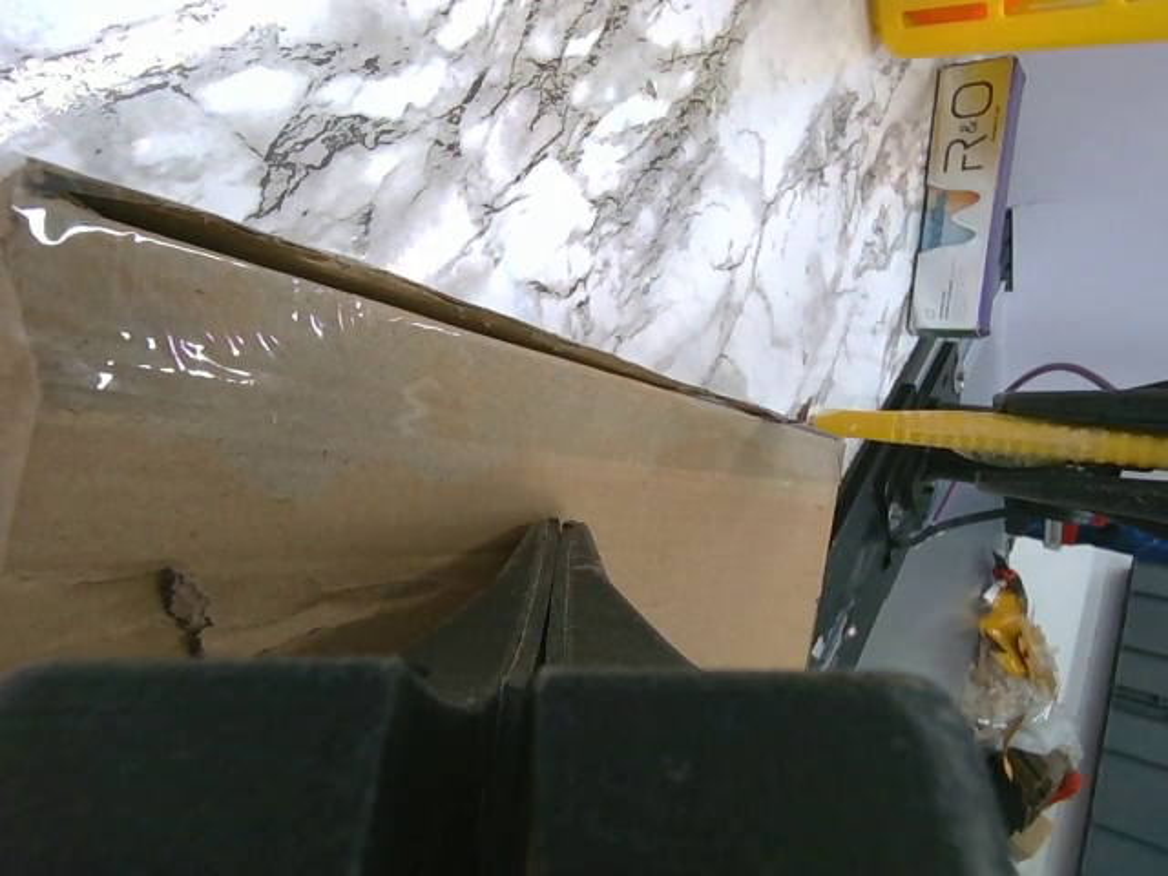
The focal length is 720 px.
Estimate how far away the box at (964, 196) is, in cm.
47.7
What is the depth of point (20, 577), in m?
0.090
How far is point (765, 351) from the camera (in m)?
0.353
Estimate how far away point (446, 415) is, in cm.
12.8
